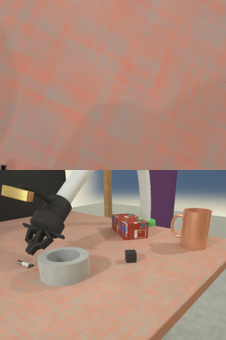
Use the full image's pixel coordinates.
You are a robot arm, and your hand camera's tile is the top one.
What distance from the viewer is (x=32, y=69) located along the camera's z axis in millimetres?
170

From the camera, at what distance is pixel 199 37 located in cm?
20.0

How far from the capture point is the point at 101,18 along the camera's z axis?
0.187 metres

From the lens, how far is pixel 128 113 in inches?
6.98

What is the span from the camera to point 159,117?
0.181 m

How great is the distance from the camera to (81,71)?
0.580ft

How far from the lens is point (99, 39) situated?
0.184 meters

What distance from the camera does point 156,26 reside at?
0.194 m
